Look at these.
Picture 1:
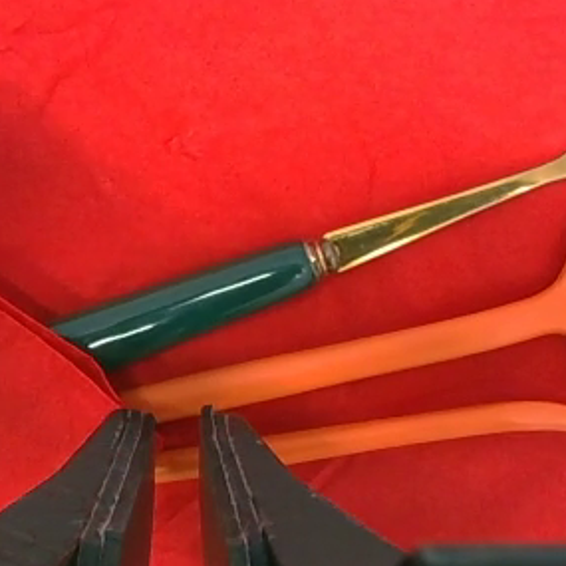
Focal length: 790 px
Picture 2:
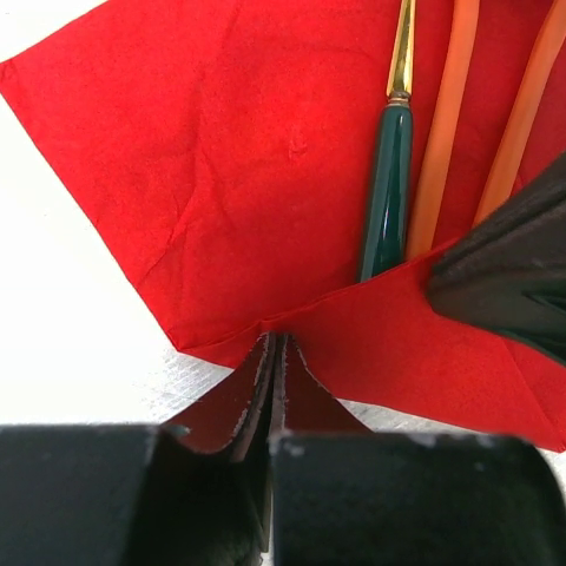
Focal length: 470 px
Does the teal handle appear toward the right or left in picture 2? Right
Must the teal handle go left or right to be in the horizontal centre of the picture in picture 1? Right
